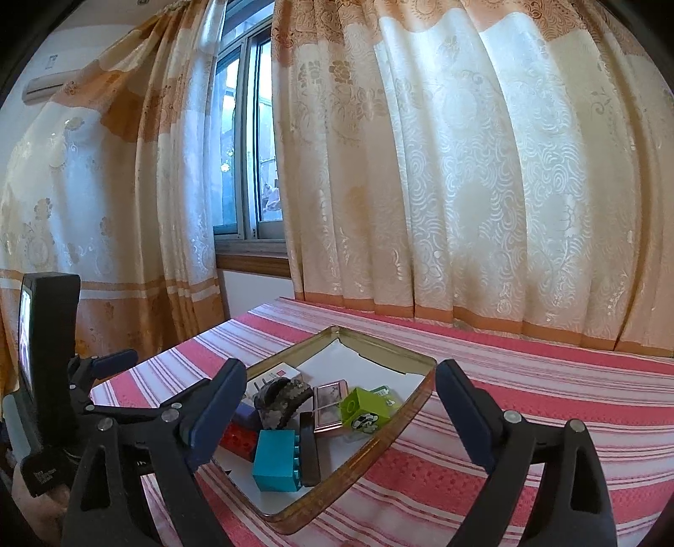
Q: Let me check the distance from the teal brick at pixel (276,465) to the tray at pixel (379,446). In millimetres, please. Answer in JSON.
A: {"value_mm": 105}
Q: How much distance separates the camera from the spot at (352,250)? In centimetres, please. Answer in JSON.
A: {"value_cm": 58.0}
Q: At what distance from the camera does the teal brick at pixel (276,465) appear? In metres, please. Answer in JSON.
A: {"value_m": 0.195}
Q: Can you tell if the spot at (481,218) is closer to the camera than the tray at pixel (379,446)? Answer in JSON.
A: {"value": false}
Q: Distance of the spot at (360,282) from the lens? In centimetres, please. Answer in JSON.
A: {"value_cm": 60.3}
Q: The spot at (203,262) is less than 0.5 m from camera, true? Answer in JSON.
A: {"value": false}
